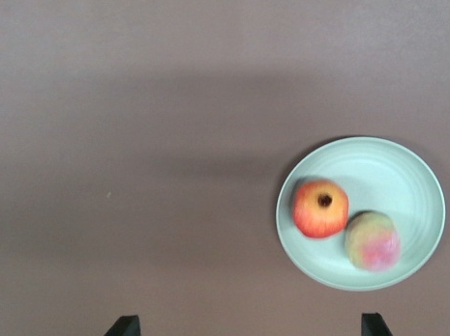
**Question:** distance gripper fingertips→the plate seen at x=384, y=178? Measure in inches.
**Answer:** 15.1

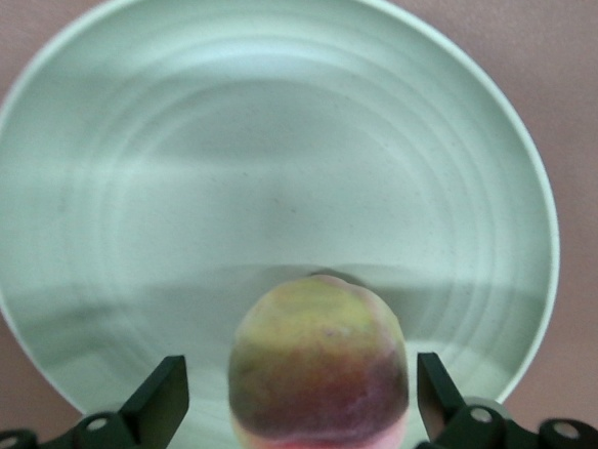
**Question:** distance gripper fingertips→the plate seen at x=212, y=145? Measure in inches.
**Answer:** 3.9

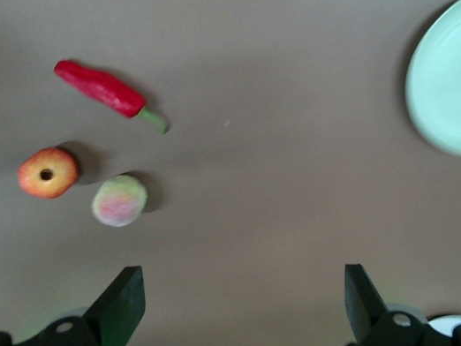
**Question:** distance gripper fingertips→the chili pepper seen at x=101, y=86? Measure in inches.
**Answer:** 15.7

